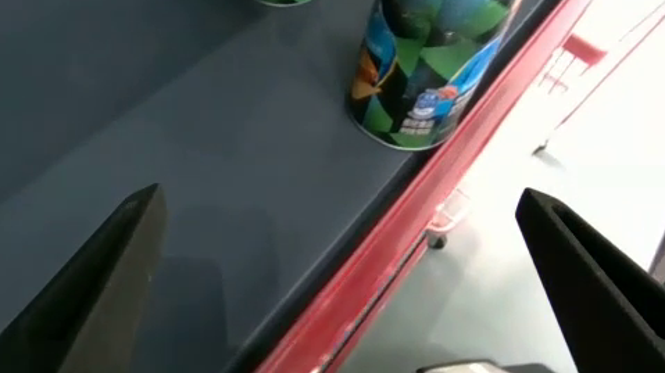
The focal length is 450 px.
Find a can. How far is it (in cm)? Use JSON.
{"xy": [444, 6], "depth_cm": 18.0}
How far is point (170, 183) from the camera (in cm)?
22.9
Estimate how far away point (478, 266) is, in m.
1.270
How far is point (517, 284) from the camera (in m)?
1.268
